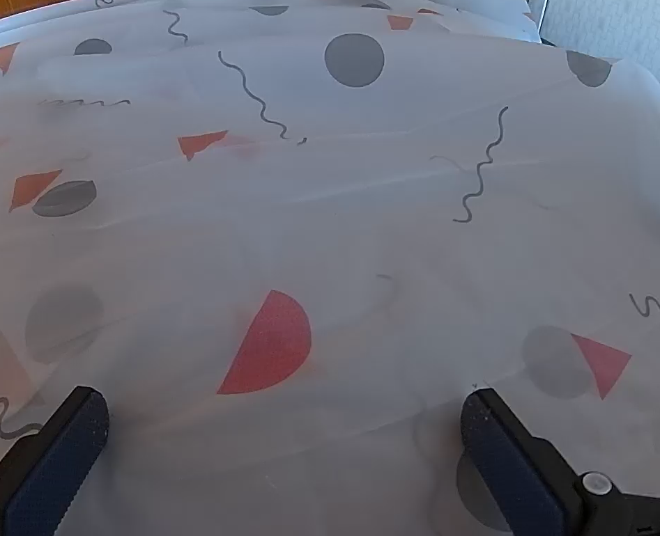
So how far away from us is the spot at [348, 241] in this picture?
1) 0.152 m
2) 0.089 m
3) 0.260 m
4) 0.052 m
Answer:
1) 0.152 m
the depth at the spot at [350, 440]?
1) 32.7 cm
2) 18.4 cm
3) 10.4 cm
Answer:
3) 10.4 cm
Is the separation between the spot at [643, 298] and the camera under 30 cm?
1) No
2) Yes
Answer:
2) Yes
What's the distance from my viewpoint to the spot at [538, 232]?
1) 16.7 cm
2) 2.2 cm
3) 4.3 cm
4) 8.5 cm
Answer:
1) 16.7 cm
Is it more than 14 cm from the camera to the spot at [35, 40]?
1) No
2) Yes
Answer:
2) Yes
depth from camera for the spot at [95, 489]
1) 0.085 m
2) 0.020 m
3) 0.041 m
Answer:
1) 0.085 m
